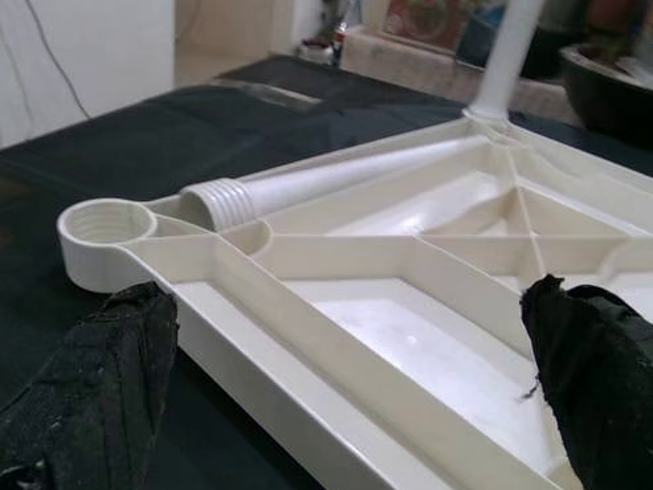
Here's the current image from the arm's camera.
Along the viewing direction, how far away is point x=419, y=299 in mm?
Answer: 306 mm
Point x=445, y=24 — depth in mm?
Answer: 1091 mm
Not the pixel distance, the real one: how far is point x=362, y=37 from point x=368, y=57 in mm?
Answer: 42 mm
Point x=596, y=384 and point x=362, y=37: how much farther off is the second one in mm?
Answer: 1047 mm
